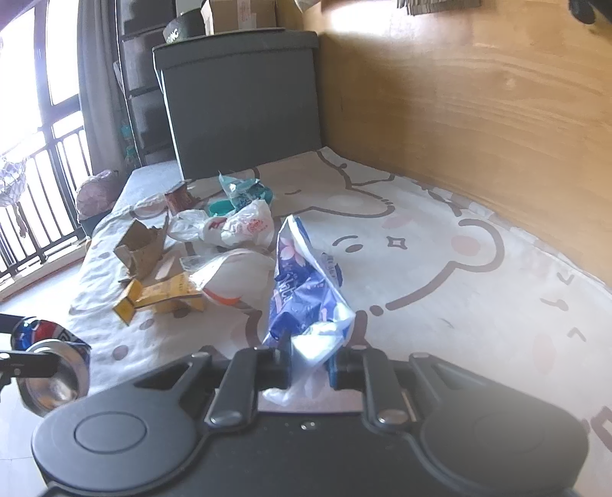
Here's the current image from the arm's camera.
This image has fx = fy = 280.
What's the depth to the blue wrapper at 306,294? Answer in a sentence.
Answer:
From where the picture was taken, the blue wrapper at 306,294 is about 15.3 cm away.
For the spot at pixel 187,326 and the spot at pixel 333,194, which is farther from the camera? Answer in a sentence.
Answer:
Between the spot at pixel 187,326 and the spot at pixel 333,194, the one lying at greater depth is the spot at pixel 333,194.
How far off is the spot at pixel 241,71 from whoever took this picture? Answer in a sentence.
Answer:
The distance from the camera to the spot at pixel 241,71 is 49.6 cm.
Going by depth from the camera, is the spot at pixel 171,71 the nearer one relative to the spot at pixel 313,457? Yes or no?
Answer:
no
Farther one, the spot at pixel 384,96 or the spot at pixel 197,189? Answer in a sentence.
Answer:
Checking the spot at pixel 384,96 against the spot at pixel 197,189, the farther from the camera turns out to be the spot at pixel 197,189.
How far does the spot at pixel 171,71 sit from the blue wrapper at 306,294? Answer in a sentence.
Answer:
The estimated distance from the spot at pixel 171,71 to the blue wrapper at 306,294 is 57.3 cm.
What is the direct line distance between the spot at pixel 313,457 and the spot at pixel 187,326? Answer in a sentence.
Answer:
The direct distance between the spot at pixel 313,457 and the spot at pixel 187,326 works out to 25.3 cm.
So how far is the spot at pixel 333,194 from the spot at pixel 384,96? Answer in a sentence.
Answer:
A string stretched from the spot at pixel 333,194 to the spot at pixel 384,96 would measure 21.6 cm.
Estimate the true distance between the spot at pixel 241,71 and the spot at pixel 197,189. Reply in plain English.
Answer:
Straight-line distance, the spot at pixel 241,71 to the spot at pixel 197,189: 27.8 cm.
